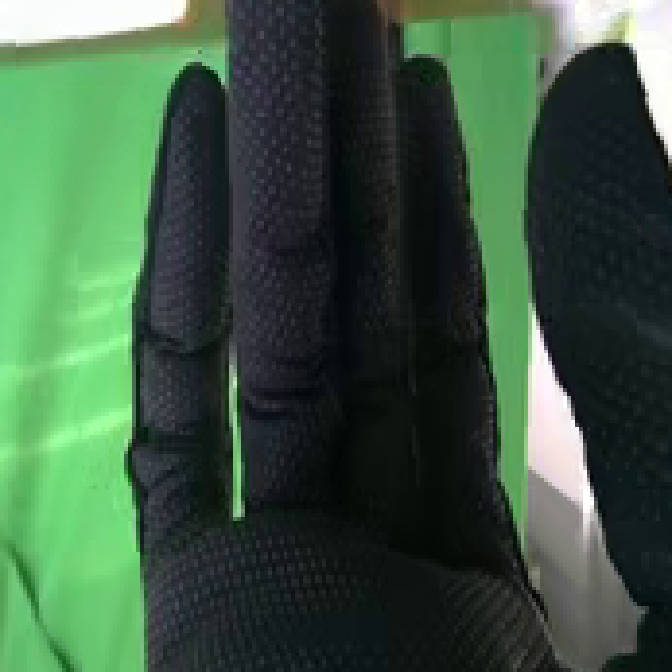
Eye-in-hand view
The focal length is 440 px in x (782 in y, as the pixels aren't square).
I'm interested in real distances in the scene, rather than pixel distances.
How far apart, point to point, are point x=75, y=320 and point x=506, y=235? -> approximately 123.1 cm
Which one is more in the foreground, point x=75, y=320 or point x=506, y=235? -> point x=75, y=320
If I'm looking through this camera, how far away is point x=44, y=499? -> approximately 108.9 cm
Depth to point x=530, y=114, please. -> approximately 134.4 cm
